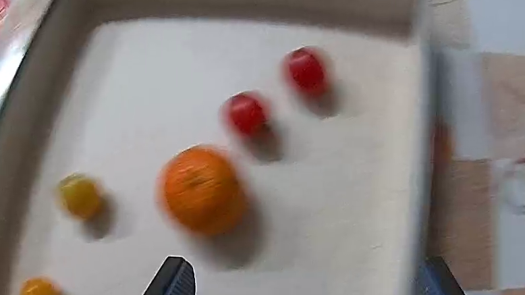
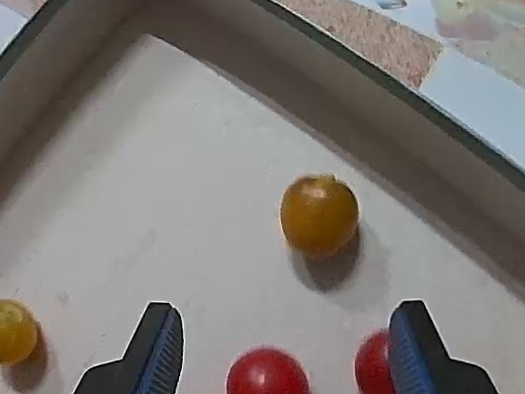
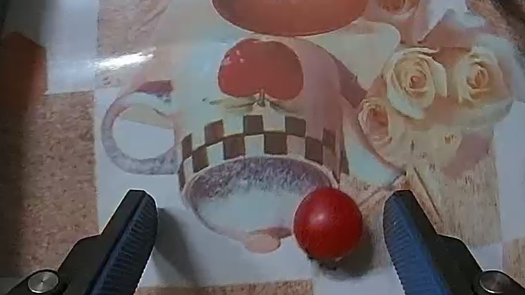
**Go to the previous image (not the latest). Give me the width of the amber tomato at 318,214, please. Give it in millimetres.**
21 mm

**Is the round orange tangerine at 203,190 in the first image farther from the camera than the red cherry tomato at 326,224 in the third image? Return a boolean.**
true

